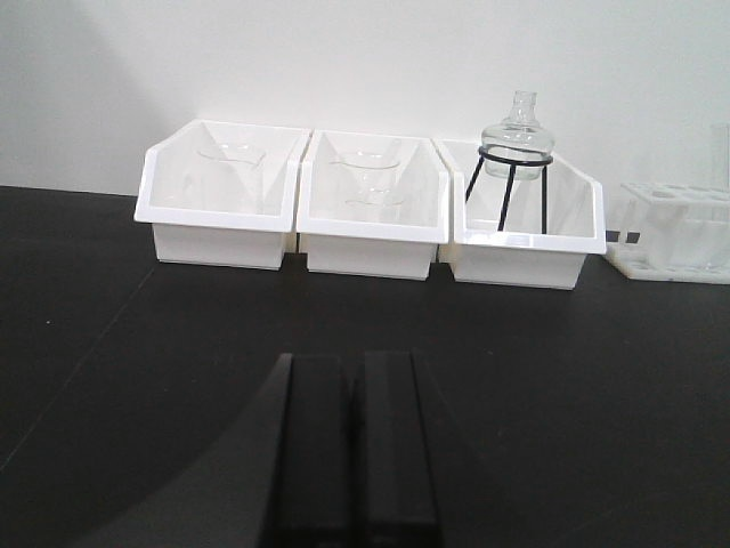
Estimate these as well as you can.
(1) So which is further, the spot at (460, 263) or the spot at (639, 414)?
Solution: spot at (460, 263)
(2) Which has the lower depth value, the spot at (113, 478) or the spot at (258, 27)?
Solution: spot at (113, 478)
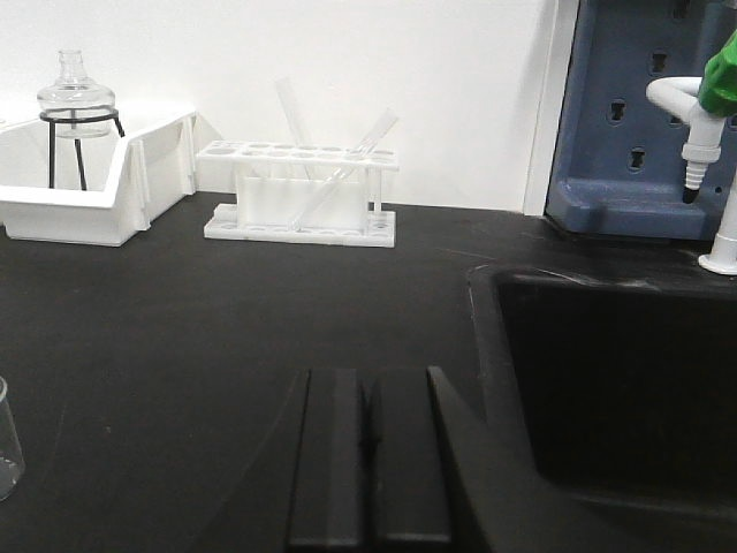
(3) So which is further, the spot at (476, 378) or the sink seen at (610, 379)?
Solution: sink seen at (610, 379)
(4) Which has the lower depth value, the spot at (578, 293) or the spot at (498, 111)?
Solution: spot at (578, 293)
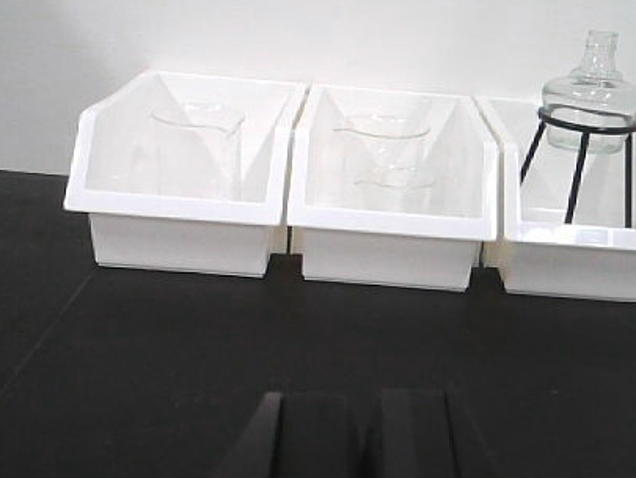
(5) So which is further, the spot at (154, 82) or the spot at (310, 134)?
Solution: spot at (154, 82)
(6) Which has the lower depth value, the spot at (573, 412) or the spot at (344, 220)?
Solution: spot at (573, 412)
